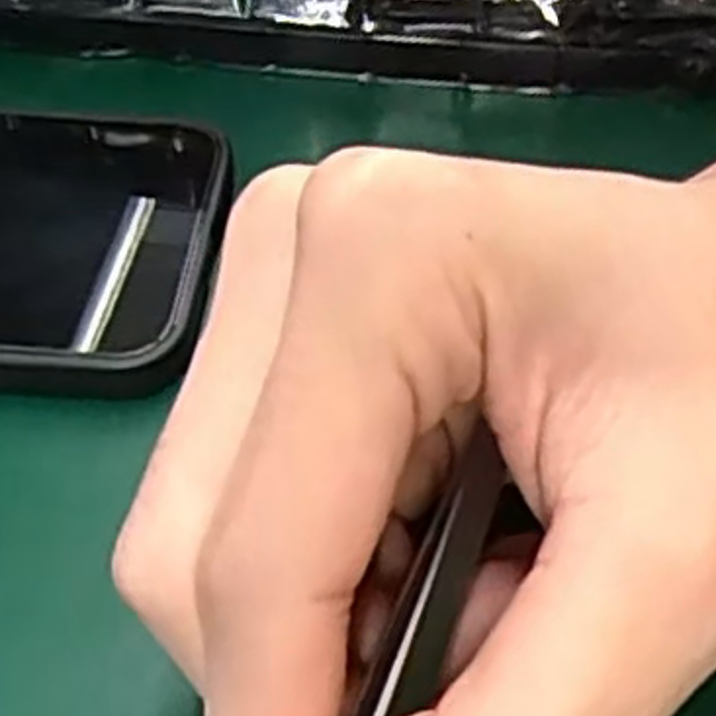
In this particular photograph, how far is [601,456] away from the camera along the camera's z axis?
0.15 metres

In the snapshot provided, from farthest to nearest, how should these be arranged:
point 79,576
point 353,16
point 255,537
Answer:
point 353,16
point 79,576
point 255,537

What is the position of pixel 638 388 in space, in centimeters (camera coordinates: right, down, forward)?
(3.7, 0.4, 15.8)

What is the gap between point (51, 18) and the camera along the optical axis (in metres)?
0.31

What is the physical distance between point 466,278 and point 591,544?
0.118ft

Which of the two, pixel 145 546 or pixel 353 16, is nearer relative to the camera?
pixel 145 546

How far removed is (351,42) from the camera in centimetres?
30.8

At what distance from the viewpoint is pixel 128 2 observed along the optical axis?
305mm

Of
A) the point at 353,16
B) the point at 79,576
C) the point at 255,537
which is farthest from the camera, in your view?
the point at 353,16

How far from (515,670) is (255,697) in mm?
31

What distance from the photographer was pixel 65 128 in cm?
28.2

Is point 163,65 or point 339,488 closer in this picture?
point 339,488

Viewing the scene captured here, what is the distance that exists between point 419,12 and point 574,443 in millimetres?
175

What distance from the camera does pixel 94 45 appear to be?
319mm

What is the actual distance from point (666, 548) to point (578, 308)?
0.03 metres

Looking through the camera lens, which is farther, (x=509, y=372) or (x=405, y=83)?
(x=405, y=83)

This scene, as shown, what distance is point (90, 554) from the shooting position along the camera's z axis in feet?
0.73

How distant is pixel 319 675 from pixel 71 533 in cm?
9.1

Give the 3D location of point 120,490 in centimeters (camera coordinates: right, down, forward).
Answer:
(-4.4, 2.4, 23.2)

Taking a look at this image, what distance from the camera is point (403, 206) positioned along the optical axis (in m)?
0.15

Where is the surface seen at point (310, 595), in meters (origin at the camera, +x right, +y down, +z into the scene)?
(-0.006, 0.028, 0.147)

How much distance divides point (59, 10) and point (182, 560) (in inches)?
7.78

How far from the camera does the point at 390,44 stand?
30.8 centimetres
